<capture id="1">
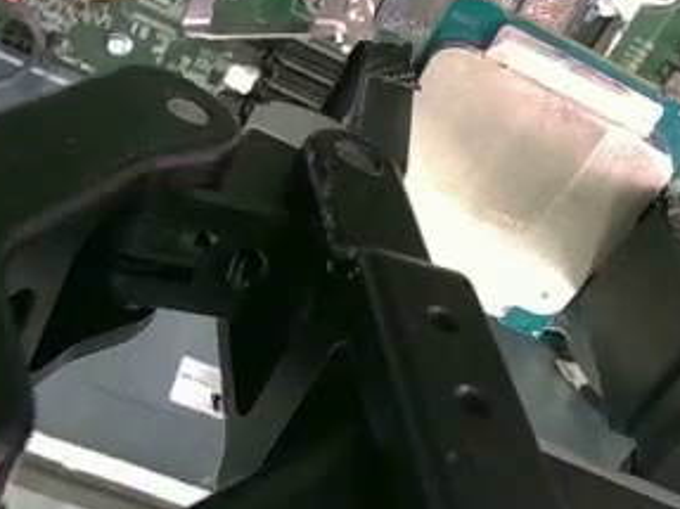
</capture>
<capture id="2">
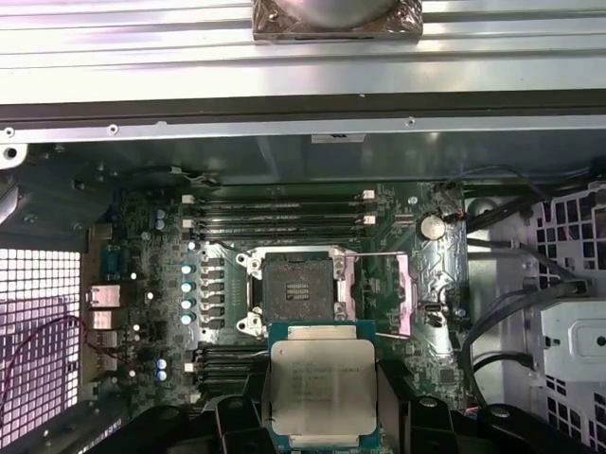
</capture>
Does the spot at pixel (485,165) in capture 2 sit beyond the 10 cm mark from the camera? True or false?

True.

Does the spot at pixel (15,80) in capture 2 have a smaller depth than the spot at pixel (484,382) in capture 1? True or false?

False.

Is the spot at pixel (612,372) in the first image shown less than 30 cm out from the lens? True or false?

True.

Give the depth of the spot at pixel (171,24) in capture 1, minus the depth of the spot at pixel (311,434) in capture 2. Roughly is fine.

16 cm.

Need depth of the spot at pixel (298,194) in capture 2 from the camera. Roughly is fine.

Approx. 32 cm.

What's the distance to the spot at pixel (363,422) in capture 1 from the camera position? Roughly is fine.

Approx. 8 cm.

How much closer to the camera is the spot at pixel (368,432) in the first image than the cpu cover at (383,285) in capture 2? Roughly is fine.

23 cm.

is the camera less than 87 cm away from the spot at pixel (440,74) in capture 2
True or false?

True.

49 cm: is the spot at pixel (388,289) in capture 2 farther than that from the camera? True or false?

False.

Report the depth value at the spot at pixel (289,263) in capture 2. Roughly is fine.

Approx. 31 cm.

